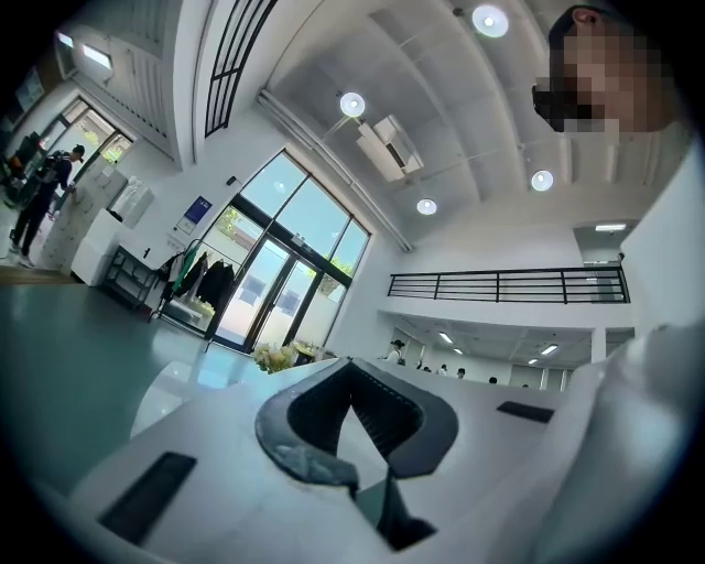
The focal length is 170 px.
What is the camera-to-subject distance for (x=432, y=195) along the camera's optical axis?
5026mm

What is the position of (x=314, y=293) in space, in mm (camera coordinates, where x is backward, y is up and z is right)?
(-4241, -340, -940)

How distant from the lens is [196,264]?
2136 millimetres

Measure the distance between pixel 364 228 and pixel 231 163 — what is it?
13.468 ft

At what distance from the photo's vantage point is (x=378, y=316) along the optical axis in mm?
5473

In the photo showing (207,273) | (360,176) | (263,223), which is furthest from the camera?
(360,176)

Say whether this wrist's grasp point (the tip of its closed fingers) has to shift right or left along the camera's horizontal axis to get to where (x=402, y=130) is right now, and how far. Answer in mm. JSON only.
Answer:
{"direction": "right", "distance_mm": 1137}

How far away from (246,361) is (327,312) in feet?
7.81

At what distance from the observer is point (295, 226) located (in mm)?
3872

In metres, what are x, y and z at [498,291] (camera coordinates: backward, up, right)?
(-3.296, -0.268, 3.577)

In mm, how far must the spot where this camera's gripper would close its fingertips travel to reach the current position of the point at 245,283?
3734

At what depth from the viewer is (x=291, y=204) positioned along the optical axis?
3.77m

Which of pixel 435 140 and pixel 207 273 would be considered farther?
pixel 435 140

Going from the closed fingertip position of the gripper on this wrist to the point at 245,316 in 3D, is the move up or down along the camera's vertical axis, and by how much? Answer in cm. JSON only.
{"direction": "down", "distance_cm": 70.9}

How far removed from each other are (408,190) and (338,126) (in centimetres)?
298.9

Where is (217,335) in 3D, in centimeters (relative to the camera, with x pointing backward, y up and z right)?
(-273.0, -109.8, -265.2)

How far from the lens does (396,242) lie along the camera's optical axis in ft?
20.12

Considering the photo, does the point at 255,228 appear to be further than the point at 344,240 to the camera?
No

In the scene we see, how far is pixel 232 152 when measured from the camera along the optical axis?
8.103 feet

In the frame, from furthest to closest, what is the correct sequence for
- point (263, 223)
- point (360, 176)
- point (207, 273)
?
point (360, 176), point (263, 223), point (207, 273)

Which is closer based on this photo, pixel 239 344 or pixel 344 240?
pixel 239 344

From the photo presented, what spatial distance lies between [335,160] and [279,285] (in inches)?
133.34

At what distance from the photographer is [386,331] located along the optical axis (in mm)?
5770

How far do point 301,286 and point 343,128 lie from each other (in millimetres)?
4421

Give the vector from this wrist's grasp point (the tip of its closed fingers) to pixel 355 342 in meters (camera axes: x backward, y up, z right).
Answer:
(-4.679, -1.778, 0.117)

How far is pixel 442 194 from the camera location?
485.1 cm

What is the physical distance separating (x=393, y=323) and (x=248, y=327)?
4845 millimetres
